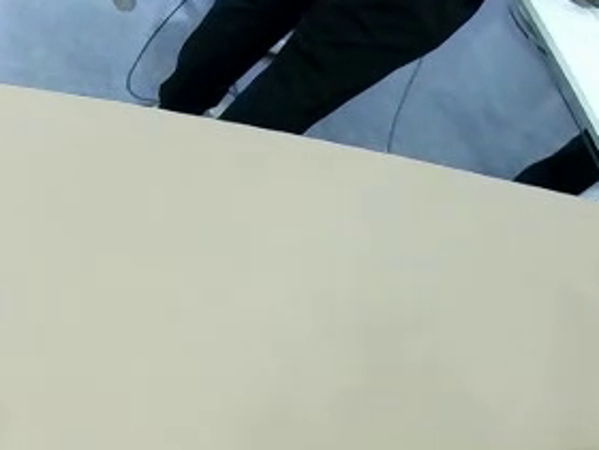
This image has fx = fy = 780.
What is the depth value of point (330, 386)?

0.557 m

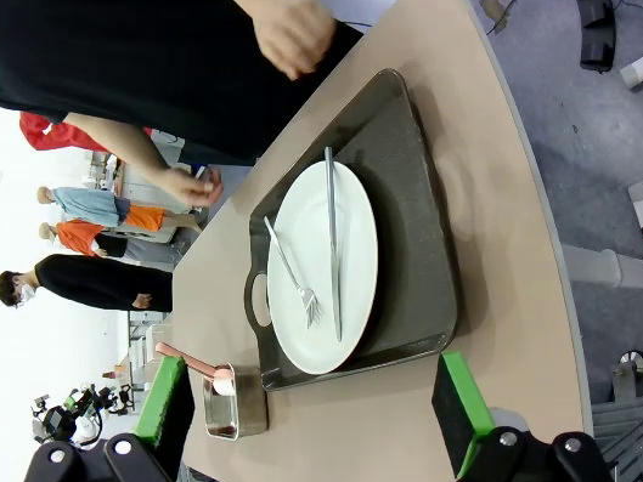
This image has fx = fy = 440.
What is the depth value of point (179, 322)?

1.203 m

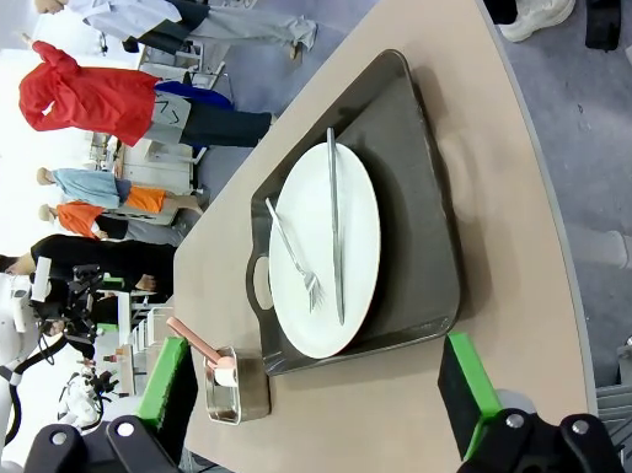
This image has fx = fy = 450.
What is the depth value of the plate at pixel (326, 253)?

0.526 m

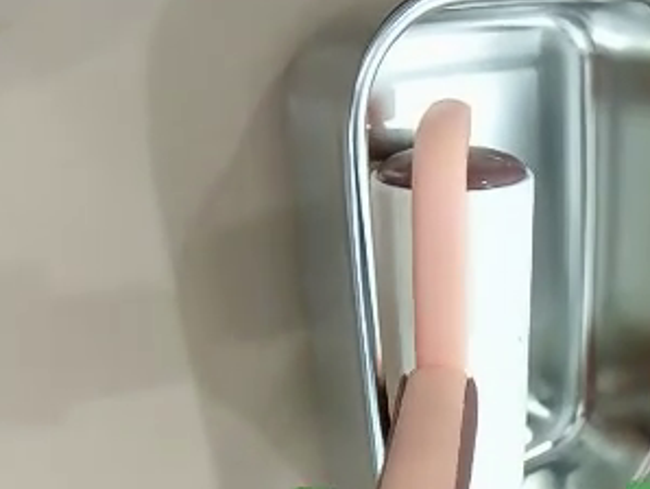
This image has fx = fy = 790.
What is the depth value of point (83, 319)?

0.201 m

